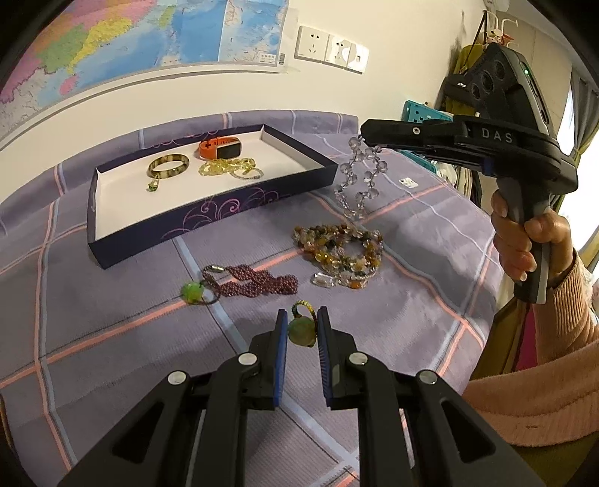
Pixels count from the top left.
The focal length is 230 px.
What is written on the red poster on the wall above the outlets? There's no red poster there; a colourful map is on the wall.
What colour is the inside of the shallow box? The inside of the box is white.
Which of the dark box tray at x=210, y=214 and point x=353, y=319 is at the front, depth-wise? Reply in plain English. Point x=353, y=319 sits closer.
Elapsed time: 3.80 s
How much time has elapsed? The elapsed time is 3.80 s.
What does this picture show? Two grippers are handling jewellery over a cloth-covered surface, with more jewellery lying on the cloth and in a shallow box.
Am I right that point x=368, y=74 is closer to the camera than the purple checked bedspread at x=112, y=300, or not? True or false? false
